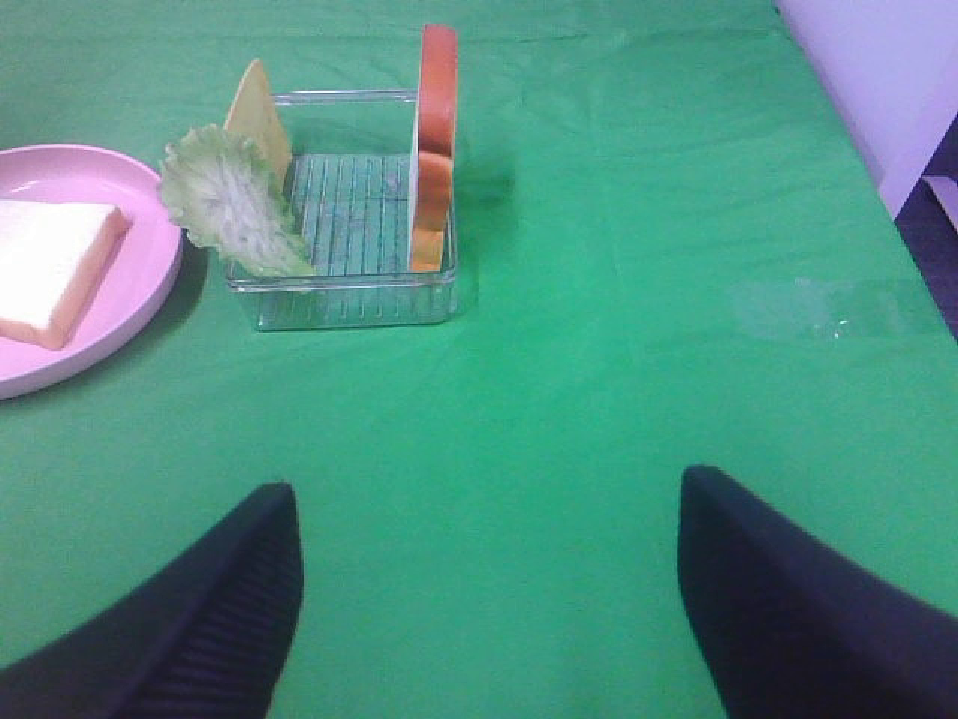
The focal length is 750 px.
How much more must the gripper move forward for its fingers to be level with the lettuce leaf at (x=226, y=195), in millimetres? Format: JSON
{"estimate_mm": 350}
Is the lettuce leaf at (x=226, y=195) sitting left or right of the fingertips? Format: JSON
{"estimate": "left"}
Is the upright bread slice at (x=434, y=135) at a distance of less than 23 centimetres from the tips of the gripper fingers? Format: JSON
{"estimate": false}
